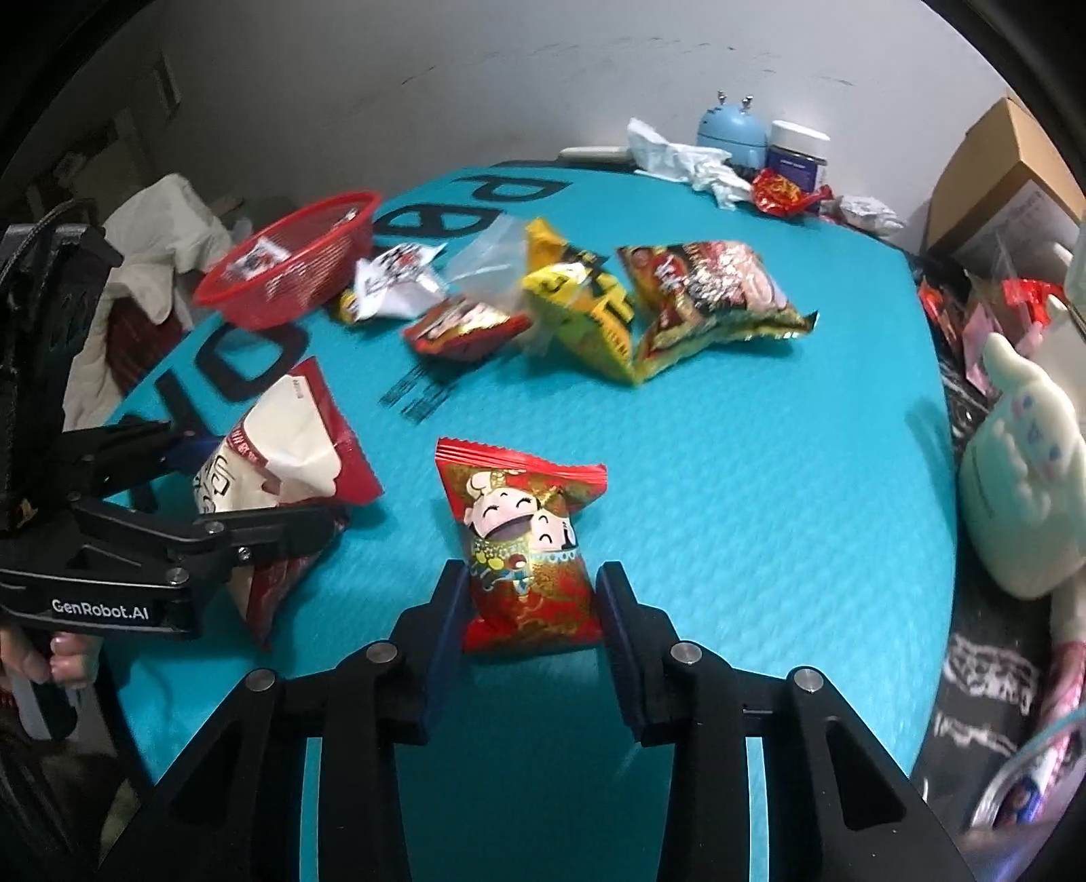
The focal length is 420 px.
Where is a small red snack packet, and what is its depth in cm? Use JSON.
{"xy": [514, 503], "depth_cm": 11.0}
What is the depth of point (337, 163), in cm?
73.3
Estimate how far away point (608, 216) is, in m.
0.313
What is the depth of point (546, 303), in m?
0.156
